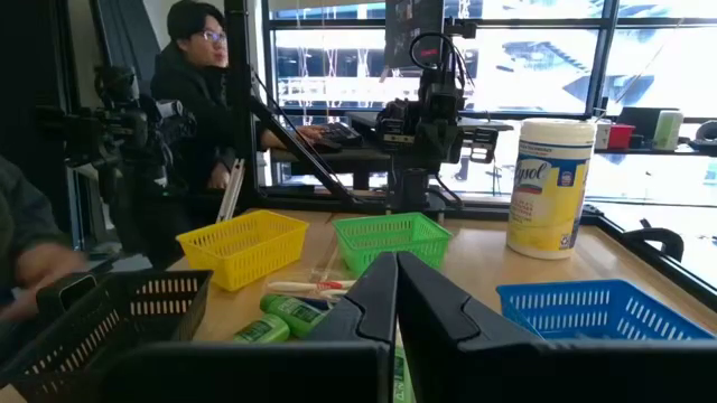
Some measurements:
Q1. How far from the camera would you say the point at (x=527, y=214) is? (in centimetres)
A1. 56.4 centimetres

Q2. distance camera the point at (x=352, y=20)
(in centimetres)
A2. 325.5 centimetres

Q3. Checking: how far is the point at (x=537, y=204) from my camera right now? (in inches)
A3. 21.6 inches

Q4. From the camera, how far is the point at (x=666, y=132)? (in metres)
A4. 2.020 metres

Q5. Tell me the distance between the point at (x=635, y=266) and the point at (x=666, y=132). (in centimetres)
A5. 201.3 centimetres

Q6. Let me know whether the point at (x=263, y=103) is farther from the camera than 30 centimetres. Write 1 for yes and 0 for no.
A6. 1

